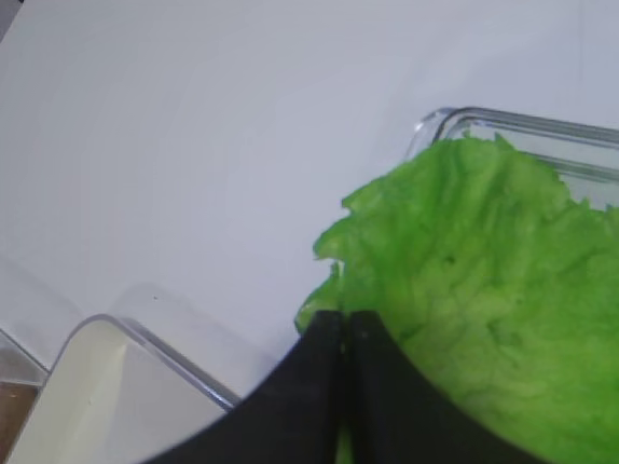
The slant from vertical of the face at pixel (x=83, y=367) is 20°.
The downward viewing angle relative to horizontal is 51°.
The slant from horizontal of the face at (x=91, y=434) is 2°.
